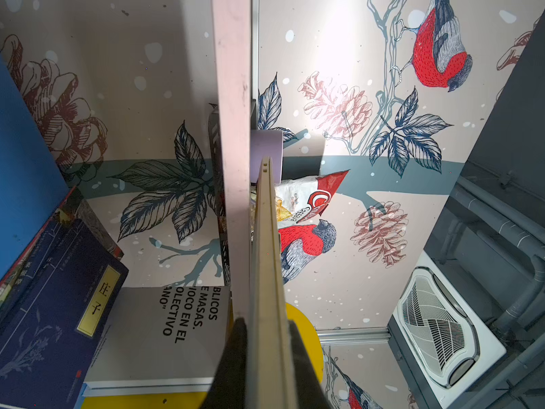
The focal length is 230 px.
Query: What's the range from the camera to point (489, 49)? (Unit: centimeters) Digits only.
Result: 44.1
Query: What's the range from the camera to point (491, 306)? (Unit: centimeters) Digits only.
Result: 177.8
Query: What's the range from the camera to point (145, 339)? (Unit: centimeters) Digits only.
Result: 38.6
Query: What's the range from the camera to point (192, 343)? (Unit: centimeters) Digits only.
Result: 38.7
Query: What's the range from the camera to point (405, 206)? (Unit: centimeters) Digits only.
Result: 62.5
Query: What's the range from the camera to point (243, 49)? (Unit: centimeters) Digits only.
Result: 8.0
